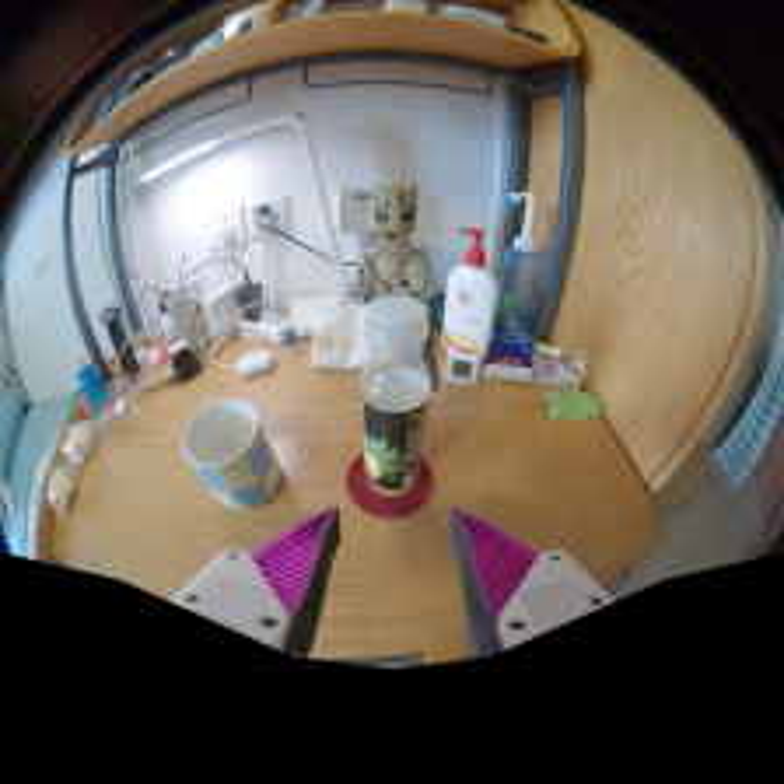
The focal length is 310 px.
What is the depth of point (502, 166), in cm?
46.0
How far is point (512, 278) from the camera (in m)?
0.455
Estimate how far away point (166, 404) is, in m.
0.391
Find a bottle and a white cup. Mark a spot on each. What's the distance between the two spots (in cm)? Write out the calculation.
Bottle: at (397, 379), depth ≈ 21.1 cm
White cup: at (225, 446), depth ≈ 29.7 cm
Offset in the image plane ≈ 20.0 cm
Depth offset = 29.7 − 21.1 = 8.6 cm
Straight-line distance = √(offset in the image plane² + depth offset²) = √(20.0² + 8.6²) = 21.8 cm
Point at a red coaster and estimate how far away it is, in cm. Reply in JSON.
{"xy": [376, 505], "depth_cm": 28.1}
